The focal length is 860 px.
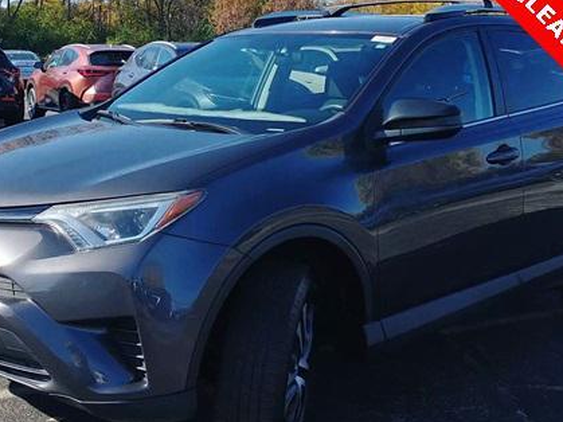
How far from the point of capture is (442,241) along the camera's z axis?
3.69m

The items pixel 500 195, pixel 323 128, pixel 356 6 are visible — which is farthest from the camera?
pixel 356 6

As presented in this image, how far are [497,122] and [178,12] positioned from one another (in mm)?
53436

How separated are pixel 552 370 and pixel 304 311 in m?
1.72

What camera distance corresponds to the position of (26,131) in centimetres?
386

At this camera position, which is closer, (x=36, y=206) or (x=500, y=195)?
(x=36, y=206)

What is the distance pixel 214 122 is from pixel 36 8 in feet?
182

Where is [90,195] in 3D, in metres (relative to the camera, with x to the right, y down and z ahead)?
(-0.64, -0.05, 2.85)

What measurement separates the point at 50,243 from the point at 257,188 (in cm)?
72

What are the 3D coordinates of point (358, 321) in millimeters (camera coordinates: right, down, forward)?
(304, 441, 3424)

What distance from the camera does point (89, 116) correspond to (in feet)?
13.6

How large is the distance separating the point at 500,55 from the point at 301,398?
214cm

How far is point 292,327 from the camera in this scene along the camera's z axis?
2986 millimetres

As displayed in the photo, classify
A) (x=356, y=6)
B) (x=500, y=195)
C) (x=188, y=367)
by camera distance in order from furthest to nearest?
(x=356, y=6), (x=500, y=195), (x=188, y=367)

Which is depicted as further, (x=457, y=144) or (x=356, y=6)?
(x=356, y=6)

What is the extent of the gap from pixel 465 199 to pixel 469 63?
2.52 ft

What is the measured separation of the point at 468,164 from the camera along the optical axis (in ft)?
12.6

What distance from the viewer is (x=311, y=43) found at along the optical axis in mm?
4127

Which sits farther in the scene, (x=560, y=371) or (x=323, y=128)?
(x=560, y=371)

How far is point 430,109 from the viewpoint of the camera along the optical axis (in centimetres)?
345

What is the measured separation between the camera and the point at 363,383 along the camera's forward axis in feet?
13.2

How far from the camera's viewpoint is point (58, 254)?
274cm

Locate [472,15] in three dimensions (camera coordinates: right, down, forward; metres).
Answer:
(0.96, -0.99, 4.38)
